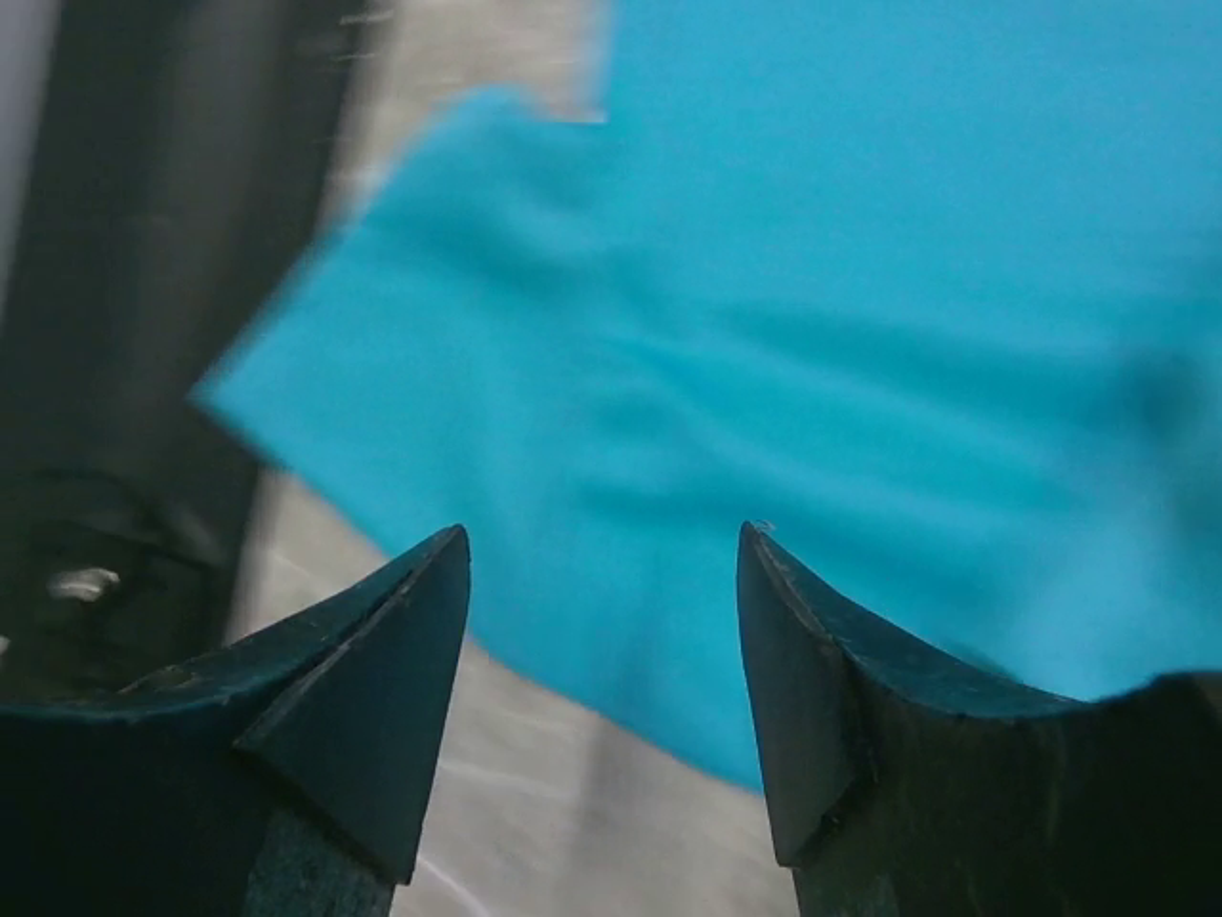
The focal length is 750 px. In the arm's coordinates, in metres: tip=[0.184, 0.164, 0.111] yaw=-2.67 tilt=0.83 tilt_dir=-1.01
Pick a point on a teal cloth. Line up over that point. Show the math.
Teal cloth: at (860, 285)
Going straight down, the gripper lands at: (639, 499)
Error right in the picture ≈ 0.068 m
Error up in the picture ≈ 0.067 m
Picture right, in the arm's axes = (cos(yaw), sin(yaw)) = (cos(-2.67), sin(-2.67)) = (-0.891, -0.454)
Picture up, in the arm's axes = (-sin(yaw), cos(yaw)) = (0.454, -0.891)
Move = error right × picture right + error up × picture up = 0.068 × (-0.891, -0.454) + 0.067 × (0.454, -0.891) = (-0.030, -0.091) m
Target = tip + move = (0.184, 0.164) + (-0.030, -0.091) = (0.154, 0.073) m
Distance to move = √((-0.030)² + (-0.091)²) = 0.096 m
Lined up already (within 0.02 m)? 0.096 ≥ 0.02, so no
